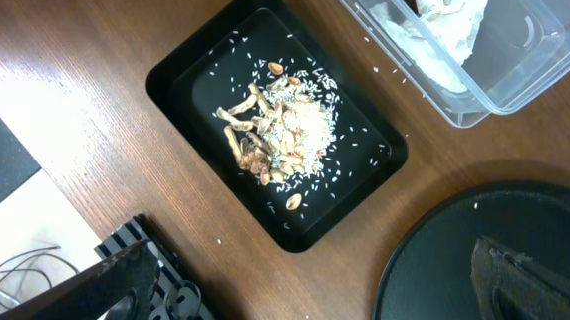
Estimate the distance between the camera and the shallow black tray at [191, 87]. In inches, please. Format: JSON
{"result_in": 16.0}
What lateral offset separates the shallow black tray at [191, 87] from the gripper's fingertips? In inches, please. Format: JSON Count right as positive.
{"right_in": -6.2}
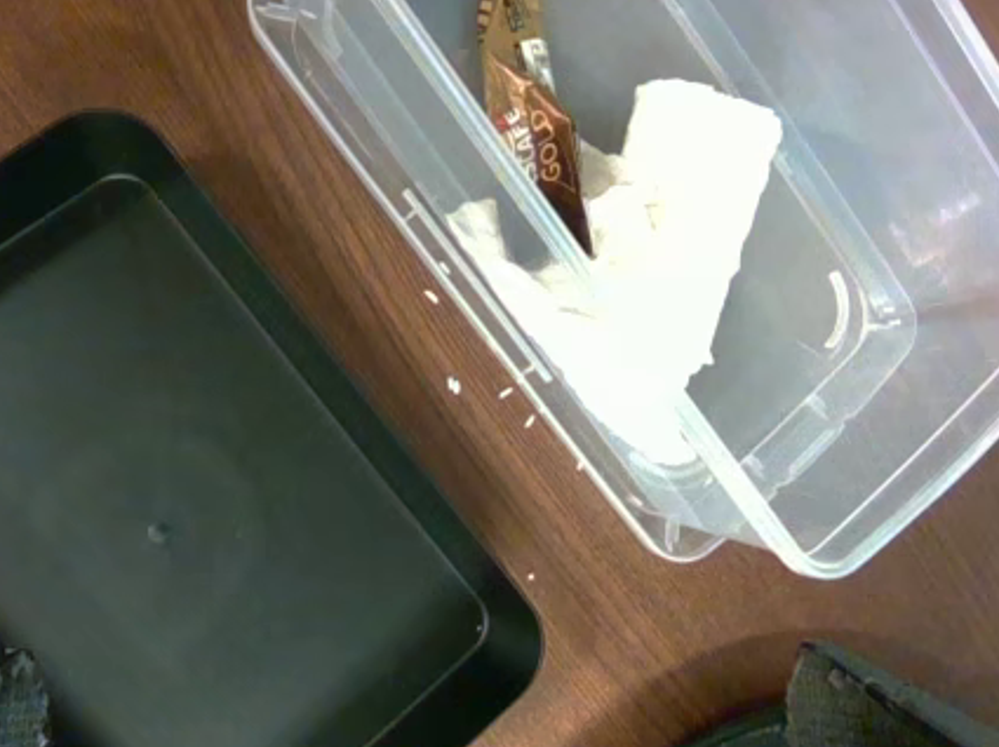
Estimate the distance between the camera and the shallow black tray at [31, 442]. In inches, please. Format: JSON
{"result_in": 11.7}
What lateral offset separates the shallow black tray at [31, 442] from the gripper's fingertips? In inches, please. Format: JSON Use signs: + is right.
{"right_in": -6.0}
